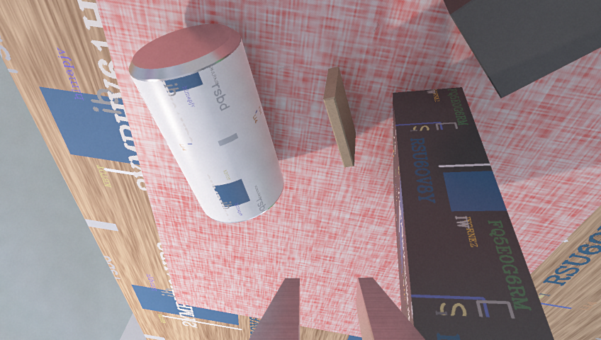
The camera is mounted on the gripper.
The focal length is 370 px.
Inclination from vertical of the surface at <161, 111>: 71°
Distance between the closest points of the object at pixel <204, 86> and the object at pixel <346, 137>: 4.3 cm
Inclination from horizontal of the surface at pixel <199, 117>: 17°
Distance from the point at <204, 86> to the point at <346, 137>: 9.1 cm
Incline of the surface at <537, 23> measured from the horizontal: 0°
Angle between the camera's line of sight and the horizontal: 47°
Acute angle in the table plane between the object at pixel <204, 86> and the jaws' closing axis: 80°
